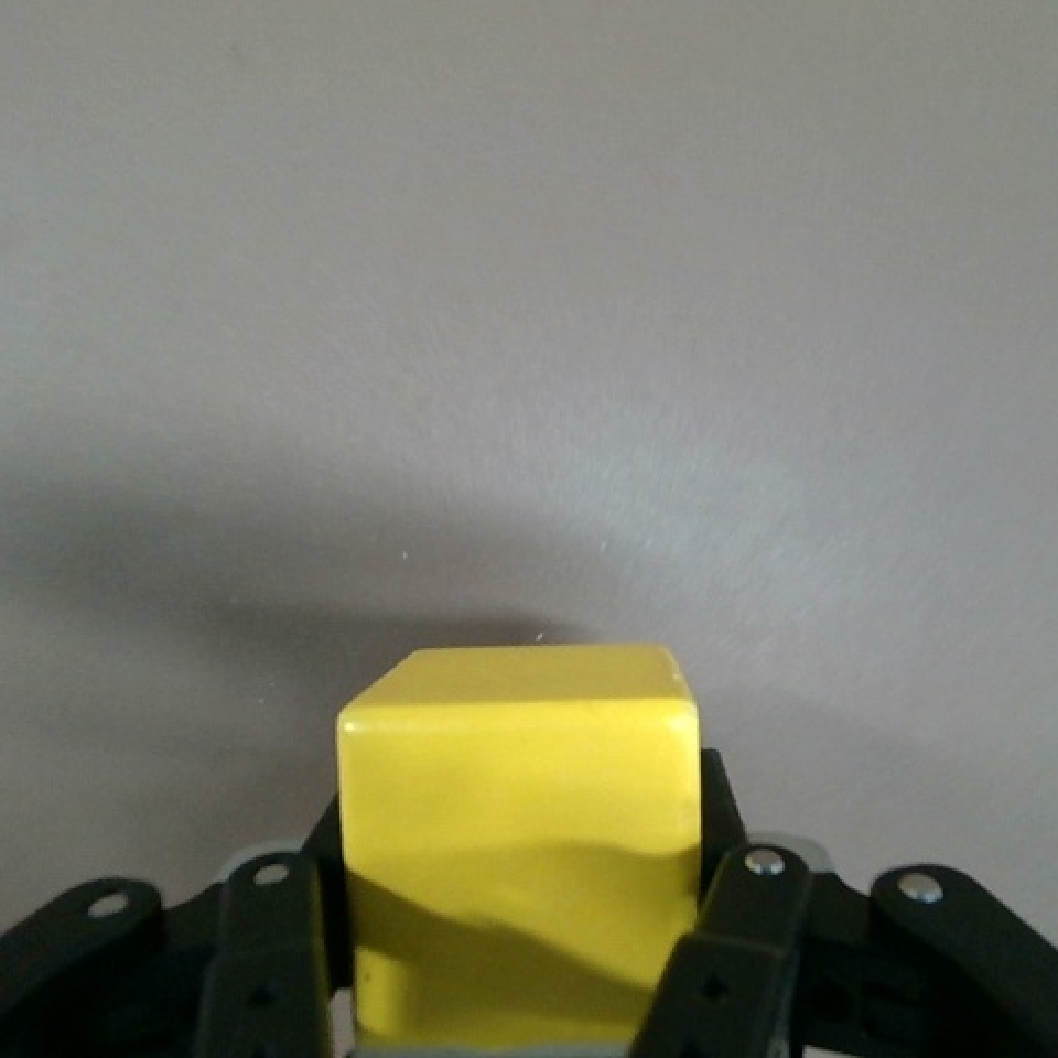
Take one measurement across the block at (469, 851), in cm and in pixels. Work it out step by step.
True span ≈ 4.9 cm
Edge pixels: (342, 854), (701, 848)
Span in pixels = √((701 - 342)² + (854 - 848)²) = 359 px
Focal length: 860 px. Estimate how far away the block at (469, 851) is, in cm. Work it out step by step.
Distance = focal length · true span / span in pixels = 860 · 4.9 / 359 = 11.7 cm
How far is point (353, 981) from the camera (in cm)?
12.1
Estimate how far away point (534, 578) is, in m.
0.212
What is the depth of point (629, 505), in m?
0.215
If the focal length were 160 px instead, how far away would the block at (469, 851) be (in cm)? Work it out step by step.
Distance = focal length · true span / span in pixels = 160 · 4.9 / 359 = 2.2 cm
